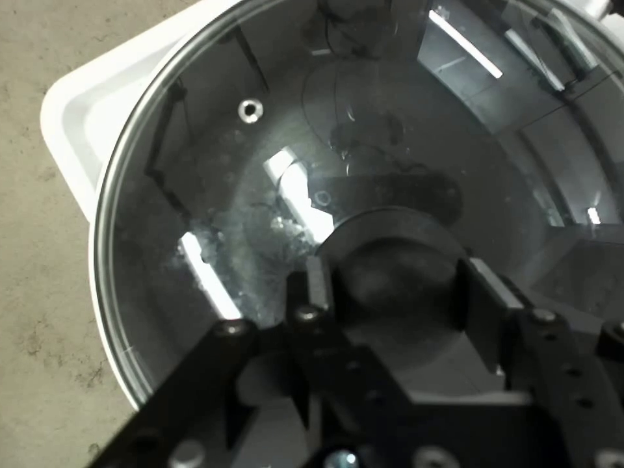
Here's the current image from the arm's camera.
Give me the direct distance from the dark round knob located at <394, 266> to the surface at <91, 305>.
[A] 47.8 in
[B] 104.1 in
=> [A]
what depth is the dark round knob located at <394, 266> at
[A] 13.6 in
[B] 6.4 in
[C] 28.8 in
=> [B]
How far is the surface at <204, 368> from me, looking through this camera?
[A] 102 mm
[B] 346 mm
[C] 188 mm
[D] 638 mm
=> [A]
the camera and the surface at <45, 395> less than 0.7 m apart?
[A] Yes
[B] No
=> [B]
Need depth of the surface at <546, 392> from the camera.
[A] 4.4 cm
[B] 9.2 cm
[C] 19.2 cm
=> [B]
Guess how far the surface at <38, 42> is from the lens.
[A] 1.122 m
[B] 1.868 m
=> [A]
